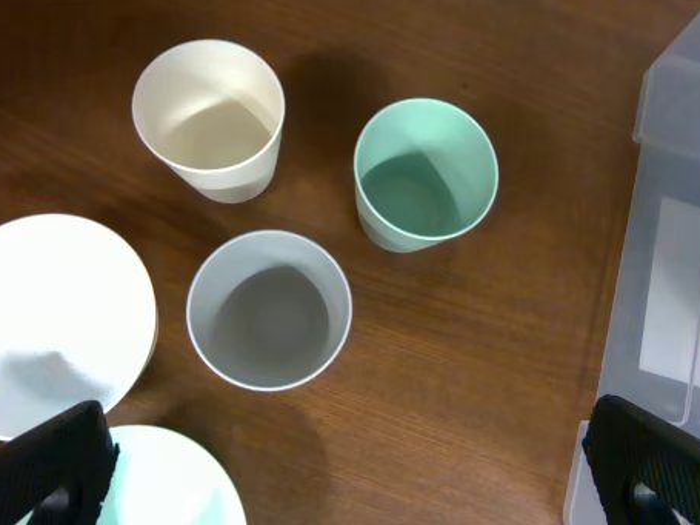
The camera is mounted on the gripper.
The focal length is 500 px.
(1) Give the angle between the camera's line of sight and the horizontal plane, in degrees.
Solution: 78
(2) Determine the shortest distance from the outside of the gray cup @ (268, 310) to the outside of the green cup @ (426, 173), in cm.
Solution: 3.0
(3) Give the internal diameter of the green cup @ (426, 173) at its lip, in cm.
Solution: 7.2
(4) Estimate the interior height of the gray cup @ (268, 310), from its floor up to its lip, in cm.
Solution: 8.1
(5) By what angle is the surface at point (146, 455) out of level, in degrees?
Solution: 36
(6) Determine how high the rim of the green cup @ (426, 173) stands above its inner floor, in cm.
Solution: 8.2
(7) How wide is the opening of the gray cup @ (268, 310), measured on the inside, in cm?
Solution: 7.2
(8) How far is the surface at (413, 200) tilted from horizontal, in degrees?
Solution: 11
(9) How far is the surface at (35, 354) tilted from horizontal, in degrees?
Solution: 8
